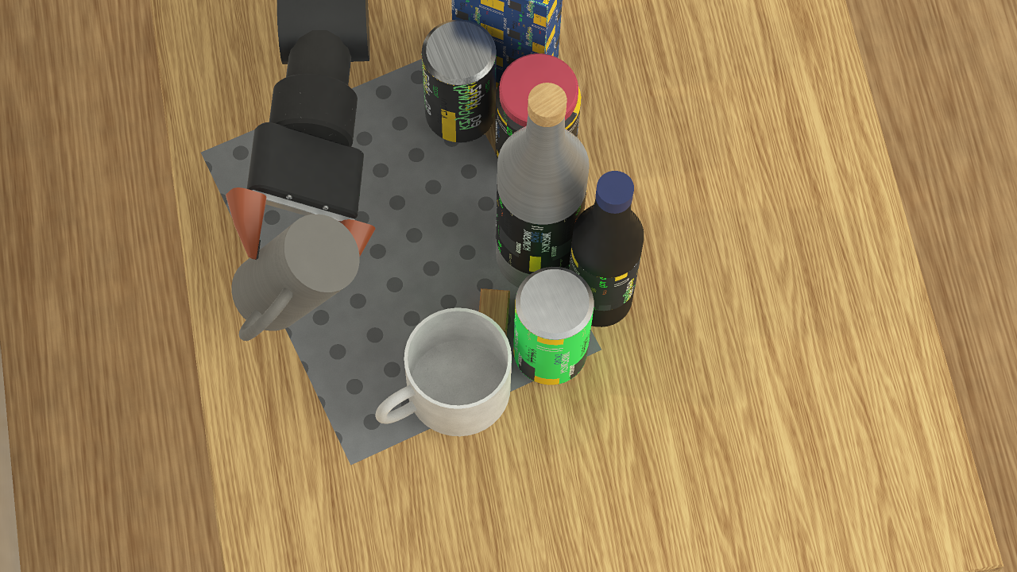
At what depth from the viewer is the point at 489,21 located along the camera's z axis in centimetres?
177.1

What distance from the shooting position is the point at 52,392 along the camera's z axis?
2.651 metres

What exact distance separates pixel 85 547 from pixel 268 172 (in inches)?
41.64

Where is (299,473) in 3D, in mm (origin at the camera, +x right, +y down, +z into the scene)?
(-182, 163, 1733)

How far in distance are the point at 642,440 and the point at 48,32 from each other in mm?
1445

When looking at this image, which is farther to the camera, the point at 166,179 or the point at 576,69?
the point at 166,179

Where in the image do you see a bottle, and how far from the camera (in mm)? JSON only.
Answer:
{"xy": [609, 248], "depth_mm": 1642}

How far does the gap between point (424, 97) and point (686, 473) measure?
418 mm

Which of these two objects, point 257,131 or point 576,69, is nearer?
point 257,131

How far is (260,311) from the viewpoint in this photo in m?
1.674

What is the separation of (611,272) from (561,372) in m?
0.114

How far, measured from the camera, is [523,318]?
1.660 m

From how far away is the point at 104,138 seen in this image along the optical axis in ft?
9.168

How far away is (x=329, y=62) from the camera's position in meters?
1.719

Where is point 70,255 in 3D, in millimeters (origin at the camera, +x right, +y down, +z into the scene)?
(-601, -42, 2726)

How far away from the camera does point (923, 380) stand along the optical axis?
5.816ft

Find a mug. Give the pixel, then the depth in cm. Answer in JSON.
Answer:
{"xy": [454, 373], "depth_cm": 176.5}

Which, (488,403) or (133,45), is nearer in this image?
(488,403)

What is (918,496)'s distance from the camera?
5.681ft
